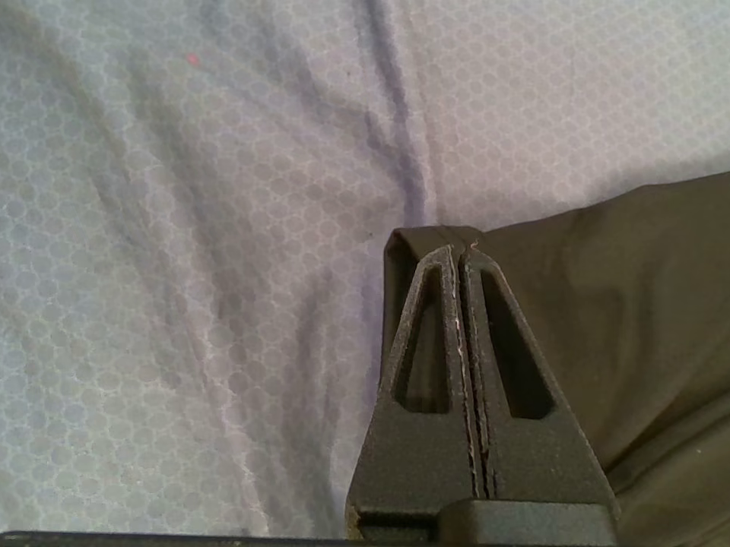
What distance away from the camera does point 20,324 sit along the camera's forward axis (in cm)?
18.1

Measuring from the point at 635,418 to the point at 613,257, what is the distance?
0.064 metres

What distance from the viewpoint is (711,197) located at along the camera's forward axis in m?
0.206

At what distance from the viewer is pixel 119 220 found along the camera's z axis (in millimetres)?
185

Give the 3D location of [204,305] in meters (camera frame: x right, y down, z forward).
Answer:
(-0.047, 0.010, 0.152)

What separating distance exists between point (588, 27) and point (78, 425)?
0.854ft

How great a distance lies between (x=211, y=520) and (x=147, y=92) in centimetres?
15.0

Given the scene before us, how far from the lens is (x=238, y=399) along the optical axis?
0.149 metres

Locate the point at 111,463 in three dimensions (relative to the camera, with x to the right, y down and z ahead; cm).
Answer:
(-8.7, 6.6, 17.9)

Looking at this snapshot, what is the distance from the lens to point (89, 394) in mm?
179

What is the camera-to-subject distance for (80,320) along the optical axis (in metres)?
0.180

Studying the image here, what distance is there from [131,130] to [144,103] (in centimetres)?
1.2

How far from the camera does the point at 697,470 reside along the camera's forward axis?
17.0 centimetres

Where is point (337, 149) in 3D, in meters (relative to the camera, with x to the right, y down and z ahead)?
(-0.010, -0.048, 0.194)

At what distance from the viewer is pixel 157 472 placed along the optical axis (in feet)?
0.593

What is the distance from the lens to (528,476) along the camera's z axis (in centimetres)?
7.1

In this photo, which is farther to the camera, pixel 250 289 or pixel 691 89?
pixel 691 89

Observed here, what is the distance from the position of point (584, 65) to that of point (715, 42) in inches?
2.89

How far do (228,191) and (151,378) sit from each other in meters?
0.072
